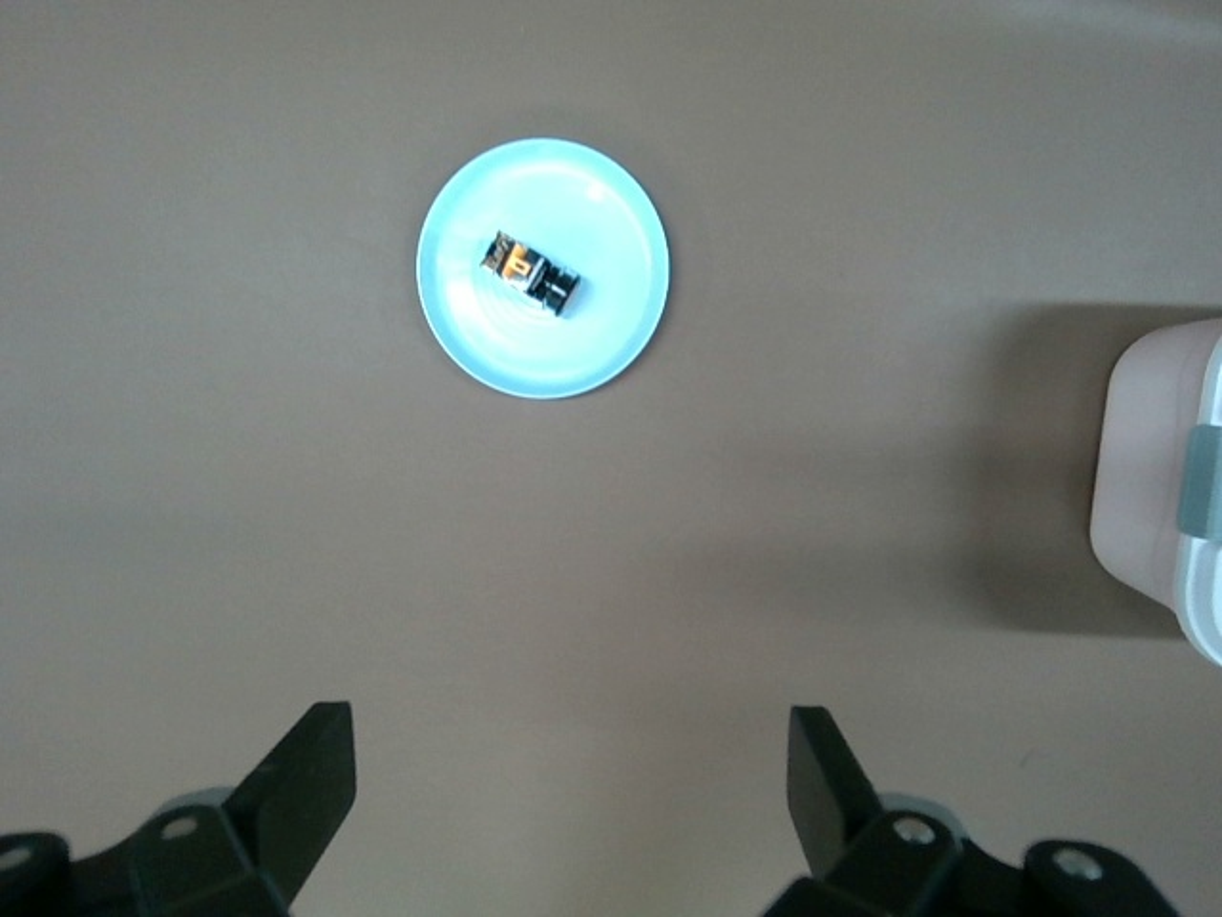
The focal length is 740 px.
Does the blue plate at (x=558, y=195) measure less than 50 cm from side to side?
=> Yes
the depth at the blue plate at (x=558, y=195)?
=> About 54.3 cm
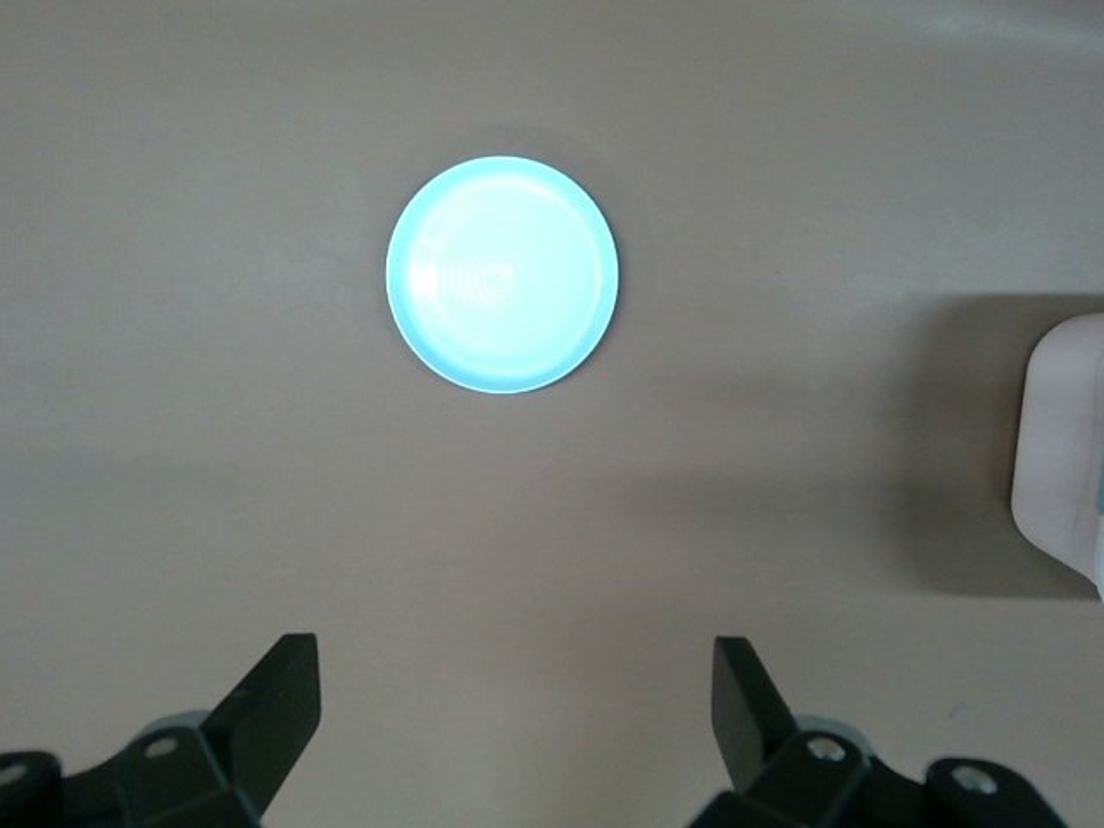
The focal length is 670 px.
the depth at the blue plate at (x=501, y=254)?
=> About 54.0 cm
